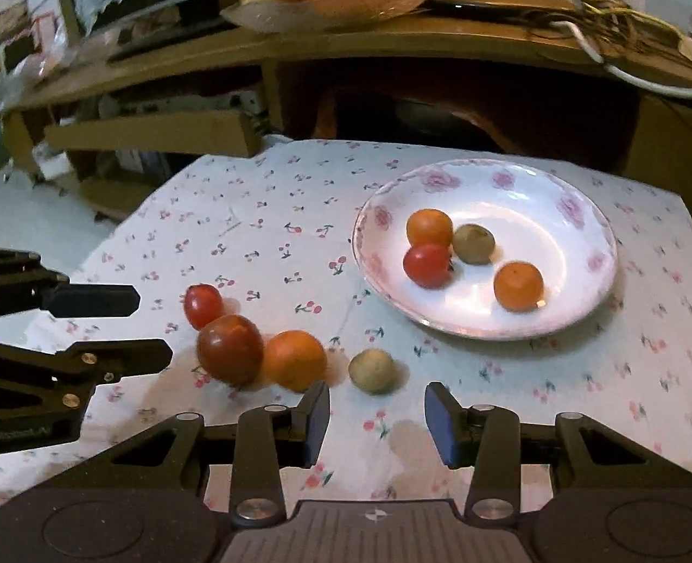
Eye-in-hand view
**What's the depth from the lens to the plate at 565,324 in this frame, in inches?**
About 7.5 inches.

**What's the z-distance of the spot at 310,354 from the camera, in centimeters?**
Estimated at 21.7 centimeters.

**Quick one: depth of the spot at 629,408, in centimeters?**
Depth: 17.6 centimeters.

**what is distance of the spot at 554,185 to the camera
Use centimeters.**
That's 28.1 centimeters.

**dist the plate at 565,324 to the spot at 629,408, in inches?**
Somewhere around 2.6 inches.

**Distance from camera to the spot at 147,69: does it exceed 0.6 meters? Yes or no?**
no

